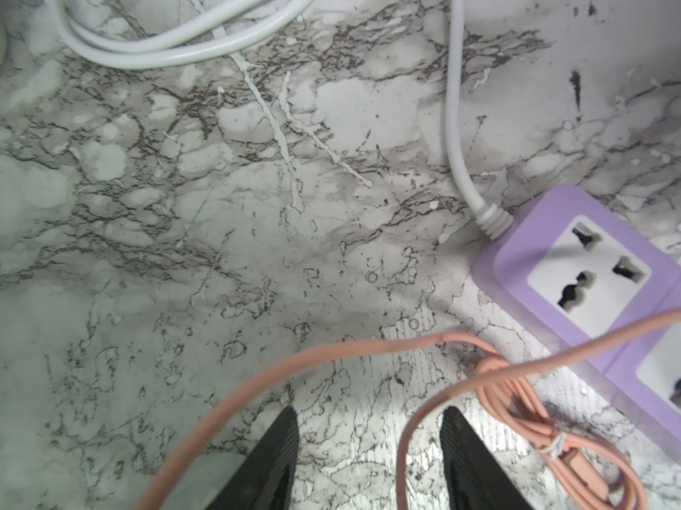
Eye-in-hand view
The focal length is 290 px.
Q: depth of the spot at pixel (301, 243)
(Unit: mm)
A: Somewhere near 153mm.
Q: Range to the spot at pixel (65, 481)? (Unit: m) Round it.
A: Roughly 0.17m from the viewpoint.
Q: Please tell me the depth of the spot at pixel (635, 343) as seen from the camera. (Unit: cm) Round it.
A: Estimated at 9cm.
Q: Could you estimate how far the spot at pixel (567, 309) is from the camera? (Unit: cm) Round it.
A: Depth: 10cm.
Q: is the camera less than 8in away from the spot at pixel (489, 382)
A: yes
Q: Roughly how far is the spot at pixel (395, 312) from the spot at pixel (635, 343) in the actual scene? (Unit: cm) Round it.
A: Around 9cm, point to point.
